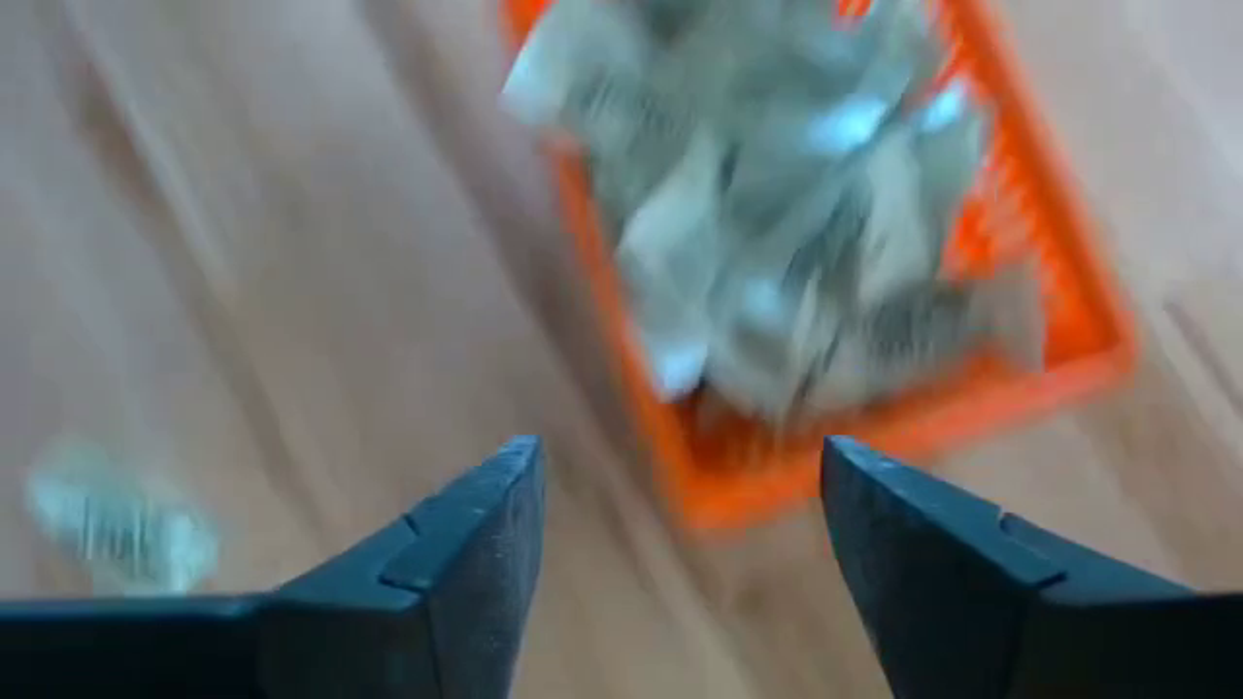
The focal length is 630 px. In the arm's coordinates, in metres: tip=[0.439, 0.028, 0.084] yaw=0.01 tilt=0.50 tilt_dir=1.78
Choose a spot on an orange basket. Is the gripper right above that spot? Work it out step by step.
Orange basket: at (740, 472)
Going straight down, the gripper lands at: (693, 453)
Error right in the image ≈ 0.011 m
Error up in the image ≈ -0.004 m
Image right, in the arm's axes = (cos(yaw), sin(yaw)) = (cos(0.01), sin(0.01)) = (1.000, 0.010)
Image up, in the arm's axes = (-sin(yaw), cos(yaw)) = (-0.010, 1.000)
Move = error right × image right + error up × image up = 0.011 × (1.000, 0.010) + (-0.004) × (-0.010, 1.000) = (0.011, -0.004) m
Target = tip + move = (0.439, 0.028) + (0.011, -0.004) = (0.450, 0.024) m
Length of the move = √(0.011² + (-0.004)²) = 0.012 m
Lined up (within 0.02 m)? 0.012 < 0.02, so yes
